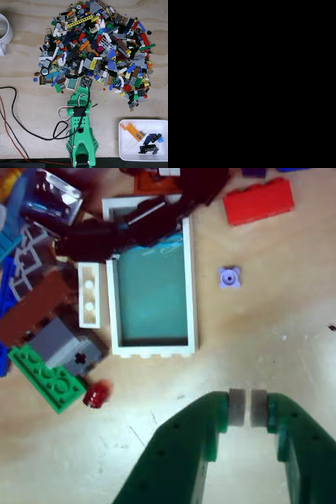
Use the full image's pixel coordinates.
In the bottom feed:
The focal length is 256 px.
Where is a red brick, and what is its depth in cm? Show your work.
Position in the image: (259, 200)
Edges: (225, 211), (292, 191)
Apparent size = √((292 − 225)² + (211 − 191)²) = 70 px
Actual size ≈ 2.2 cm
Distance = focal length × actual size / apparent size = 256 × 2.2 / 70 = 8.0 cm
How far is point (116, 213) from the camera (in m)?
0.091
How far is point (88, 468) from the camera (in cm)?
10.6
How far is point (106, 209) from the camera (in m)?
0.091
